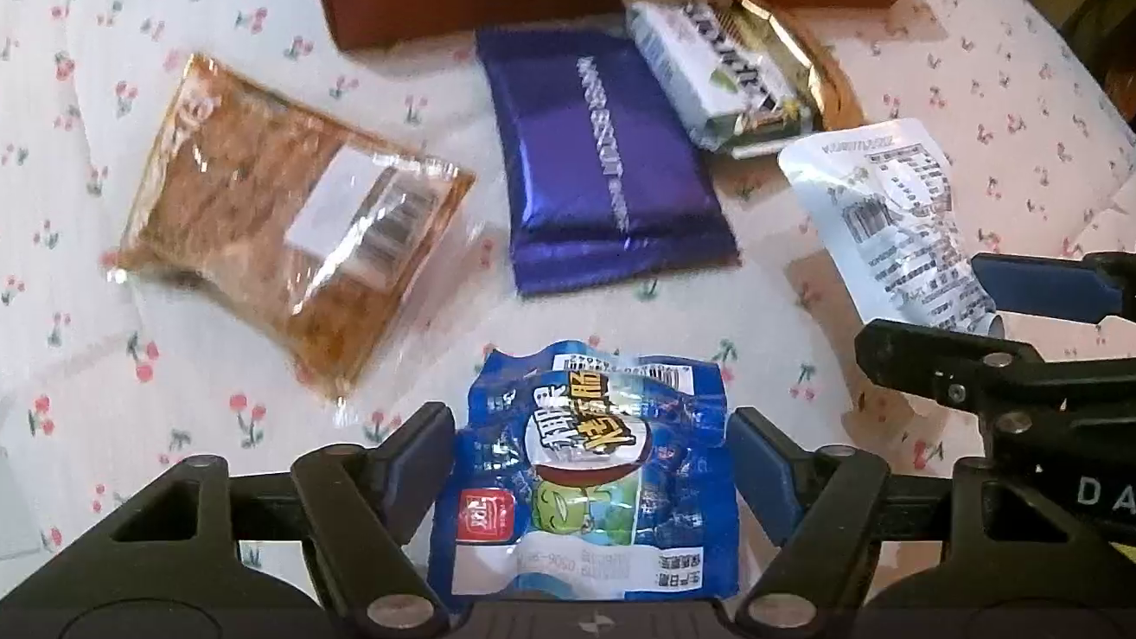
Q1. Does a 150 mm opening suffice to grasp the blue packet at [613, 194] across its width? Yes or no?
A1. yes

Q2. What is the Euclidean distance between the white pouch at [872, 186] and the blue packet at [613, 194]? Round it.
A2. about 8 cm

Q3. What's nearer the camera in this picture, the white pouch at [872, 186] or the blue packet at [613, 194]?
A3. the white pouch

